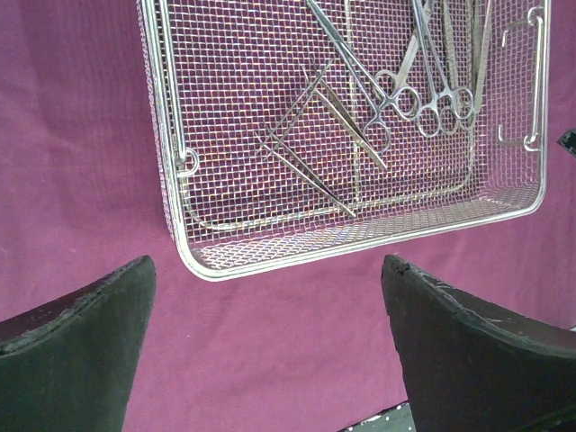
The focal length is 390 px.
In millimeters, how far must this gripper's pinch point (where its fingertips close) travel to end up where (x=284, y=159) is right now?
175

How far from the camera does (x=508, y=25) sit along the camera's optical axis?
37.6 cm

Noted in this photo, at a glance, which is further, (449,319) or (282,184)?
(282,184)

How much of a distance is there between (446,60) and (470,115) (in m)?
0.061

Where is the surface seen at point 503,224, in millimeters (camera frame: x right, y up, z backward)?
(251, -10, -458)

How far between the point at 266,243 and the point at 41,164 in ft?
0.533

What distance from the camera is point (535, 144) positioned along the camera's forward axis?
36.8 centimetres

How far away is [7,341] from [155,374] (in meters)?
0.247

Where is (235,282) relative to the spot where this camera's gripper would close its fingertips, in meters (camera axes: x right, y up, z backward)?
(-0.035, -0.035, -0.163)

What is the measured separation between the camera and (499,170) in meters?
0.410

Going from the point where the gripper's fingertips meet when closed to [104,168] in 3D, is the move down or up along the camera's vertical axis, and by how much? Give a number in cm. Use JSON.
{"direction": "up", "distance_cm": 5.1}

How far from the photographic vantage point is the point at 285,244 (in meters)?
0.294

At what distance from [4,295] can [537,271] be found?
1.850 feet

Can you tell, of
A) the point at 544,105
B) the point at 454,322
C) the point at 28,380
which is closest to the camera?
the point at 28,380

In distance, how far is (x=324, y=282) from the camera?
1.156ft

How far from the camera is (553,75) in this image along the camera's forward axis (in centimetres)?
47.0

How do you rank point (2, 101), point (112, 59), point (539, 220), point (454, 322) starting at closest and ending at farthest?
point (454, 322) → point (2, 101) → point (112, 59) → point (539, 220)

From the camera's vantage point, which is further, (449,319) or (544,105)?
(544,105)

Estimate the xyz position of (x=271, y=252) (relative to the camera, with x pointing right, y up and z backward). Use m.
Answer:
(-0.012, -0.026, -0.273)

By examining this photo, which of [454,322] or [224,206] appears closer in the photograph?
[454,322]

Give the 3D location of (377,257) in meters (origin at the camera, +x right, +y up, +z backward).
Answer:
(0.086, -0.041, -0.378)

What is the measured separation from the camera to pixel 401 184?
377mm

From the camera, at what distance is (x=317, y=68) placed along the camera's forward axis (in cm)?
32.4

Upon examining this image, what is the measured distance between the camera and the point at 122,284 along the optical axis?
11.5cm

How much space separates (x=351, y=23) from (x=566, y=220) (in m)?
0.397

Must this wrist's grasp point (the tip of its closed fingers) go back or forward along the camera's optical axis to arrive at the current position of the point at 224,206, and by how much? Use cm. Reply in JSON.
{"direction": "forward", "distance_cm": 14.8}

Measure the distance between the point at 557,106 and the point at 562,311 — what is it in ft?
0.899
